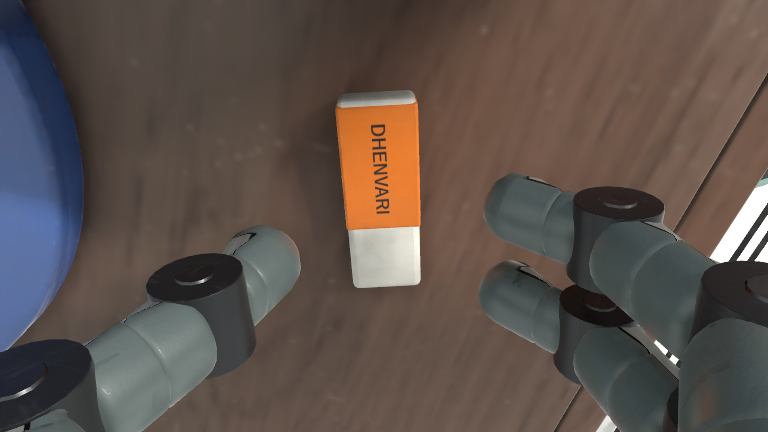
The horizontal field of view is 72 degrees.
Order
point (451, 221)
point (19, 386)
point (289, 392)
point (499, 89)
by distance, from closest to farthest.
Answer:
point (19, 386), point (499, 89), point (451, 221), point (289, 392)

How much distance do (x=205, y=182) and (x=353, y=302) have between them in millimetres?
65

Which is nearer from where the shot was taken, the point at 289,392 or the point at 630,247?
the point at 630,247

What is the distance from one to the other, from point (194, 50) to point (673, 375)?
0.453 ft

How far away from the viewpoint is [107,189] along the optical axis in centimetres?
16.7

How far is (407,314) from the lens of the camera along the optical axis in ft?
0.632

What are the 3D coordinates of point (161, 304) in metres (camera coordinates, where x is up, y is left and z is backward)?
(-0.016, 0.040, -0.096)

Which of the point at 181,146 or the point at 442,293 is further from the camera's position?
the point at 442,293

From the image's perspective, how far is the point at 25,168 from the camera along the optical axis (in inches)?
5.75

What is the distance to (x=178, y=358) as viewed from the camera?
0.300 ft

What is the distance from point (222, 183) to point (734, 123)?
0.518 feet

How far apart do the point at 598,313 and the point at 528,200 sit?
0.027 m

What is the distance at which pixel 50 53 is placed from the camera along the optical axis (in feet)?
0.486

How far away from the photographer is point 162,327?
0.300 ft

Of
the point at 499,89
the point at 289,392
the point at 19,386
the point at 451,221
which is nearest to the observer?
the point at 19,386

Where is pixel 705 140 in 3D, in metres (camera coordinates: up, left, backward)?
(0.023, -0.099, -0.163)

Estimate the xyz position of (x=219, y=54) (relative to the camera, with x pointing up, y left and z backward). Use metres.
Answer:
(0.045, 0.046, -0.149)

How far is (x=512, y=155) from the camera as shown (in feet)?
0.540

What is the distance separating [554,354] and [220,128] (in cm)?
11.1

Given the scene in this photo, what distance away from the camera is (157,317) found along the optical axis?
0.303ft

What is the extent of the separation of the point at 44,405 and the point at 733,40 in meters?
0.180

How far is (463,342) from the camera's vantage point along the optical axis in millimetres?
199

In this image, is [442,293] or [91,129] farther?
[442,293]
